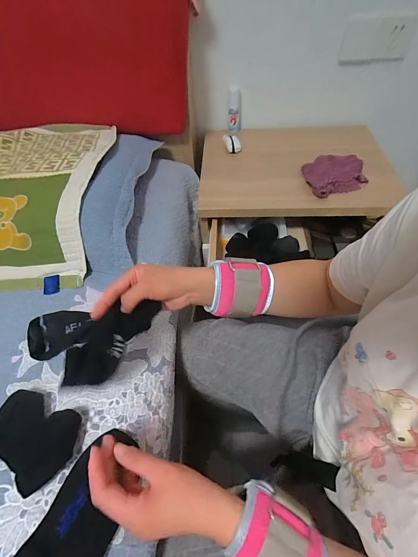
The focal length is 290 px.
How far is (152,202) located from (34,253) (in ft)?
0.86

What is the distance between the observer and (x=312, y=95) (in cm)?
84.0

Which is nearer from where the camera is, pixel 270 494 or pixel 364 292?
pixel 270 494

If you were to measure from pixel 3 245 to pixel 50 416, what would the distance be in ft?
1.02

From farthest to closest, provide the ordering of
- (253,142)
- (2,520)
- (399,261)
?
(253,142), (2,520), (399,261)

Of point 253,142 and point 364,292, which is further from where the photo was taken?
point 253,142

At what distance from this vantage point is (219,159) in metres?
0.81

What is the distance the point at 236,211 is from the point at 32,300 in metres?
0.46

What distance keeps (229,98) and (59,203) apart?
63.3 centimetres

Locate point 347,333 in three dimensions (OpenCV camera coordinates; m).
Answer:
(0.251, 0.101, 0.536)

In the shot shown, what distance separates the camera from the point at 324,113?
91.4cm

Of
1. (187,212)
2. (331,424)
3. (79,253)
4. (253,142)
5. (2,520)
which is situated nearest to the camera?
(2,520)

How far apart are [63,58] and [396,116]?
1022 millimetres

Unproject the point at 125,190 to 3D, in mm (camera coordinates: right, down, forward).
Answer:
(-168, -177, 592)

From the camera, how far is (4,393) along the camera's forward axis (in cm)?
42.0

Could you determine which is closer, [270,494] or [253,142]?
[270,494]

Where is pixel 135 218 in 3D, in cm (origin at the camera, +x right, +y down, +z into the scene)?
(-15.6, -12.7, 62.3)

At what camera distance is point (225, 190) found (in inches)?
29.06

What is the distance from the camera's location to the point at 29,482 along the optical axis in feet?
1.09

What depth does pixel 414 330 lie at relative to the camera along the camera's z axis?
23.2 centimetres

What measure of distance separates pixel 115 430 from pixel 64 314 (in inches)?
7.82

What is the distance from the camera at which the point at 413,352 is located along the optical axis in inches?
9.20

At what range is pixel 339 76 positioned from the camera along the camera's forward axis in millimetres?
796
